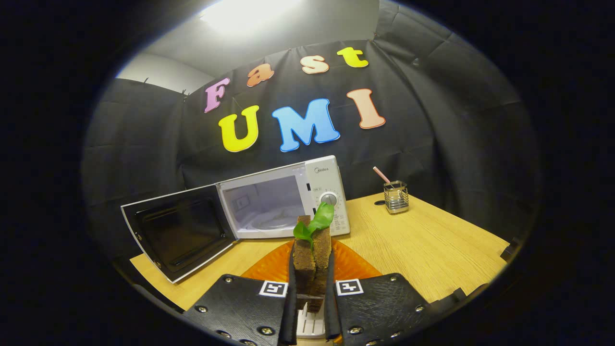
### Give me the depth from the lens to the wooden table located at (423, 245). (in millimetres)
236 mm

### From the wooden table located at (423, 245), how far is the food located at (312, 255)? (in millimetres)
277 mm

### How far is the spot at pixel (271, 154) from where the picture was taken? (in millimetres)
868 mm

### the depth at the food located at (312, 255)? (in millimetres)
107 mm

